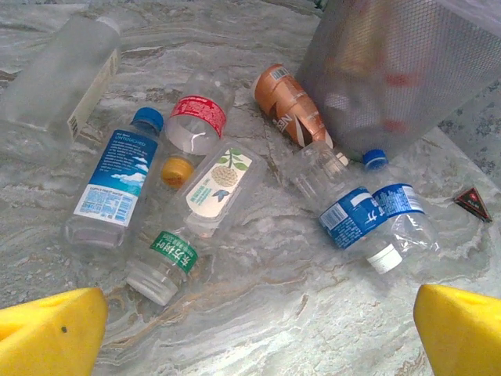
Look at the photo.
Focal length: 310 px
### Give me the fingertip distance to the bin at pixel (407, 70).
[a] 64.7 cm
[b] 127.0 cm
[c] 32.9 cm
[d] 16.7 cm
[c]

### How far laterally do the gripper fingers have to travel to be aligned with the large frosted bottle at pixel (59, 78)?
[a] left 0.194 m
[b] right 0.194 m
[a]

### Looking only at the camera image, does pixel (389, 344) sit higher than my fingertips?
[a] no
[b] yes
[a]

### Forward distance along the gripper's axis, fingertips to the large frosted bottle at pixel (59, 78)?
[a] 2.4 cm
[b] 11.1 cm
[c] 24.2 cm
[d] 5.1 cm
[c]

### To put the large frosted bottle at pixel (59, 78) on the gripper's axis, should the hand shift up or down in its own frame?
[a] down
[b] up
[b]

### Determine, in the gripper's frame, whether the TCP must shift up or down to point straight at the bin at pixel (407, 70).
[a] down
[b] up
[b]

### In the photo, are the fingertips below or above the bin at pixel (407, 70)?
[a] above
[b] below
[b]

